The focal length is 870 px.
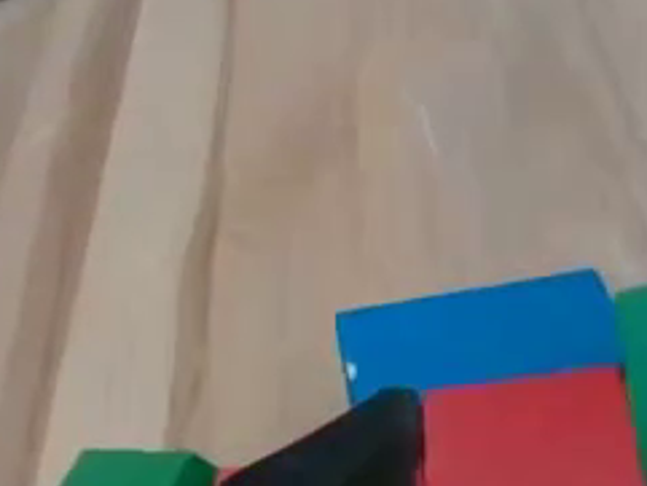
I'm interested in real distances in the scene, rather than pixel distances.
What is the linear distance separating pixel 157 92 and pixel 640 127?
187mm

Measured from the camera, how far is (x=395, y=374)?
0.585ft

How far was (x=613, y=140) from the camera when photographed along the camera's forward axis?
21.5 cm

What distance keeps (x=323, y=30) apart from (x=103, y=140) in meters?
0.087

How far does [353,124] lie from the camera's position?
271 millimetres

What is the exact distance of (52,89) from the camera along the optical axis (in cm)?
37.6

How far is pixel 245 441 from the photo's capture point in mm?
216

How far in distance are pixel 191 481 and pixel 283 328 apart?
57 mm

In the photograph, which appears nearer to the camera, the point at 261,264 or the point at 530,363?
the point at 530,363

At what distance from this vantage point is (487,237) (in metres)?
0.217

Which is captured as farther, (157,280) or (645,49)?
(157,280)

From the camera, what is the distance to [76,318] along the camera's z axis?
0.911 feet

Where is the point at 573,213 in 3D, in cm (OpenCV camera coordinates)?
(6.1, -0.7, 20.8)

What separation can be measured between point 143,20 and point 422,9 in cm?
13.5

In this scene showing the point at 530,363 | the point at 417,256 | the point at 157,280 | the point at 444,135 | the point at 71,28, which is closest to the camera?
the point at 530,363

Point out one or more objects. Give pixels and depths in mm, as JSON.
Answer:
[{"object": "blue block", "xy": [479, 331], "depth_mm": 182}, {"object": "red block", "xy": [524, 457], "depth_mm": 150}]

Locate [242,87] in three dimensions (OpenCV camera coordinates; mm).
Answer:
(-26, -53, 314)

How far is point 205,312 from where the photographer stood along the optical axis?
0.252m
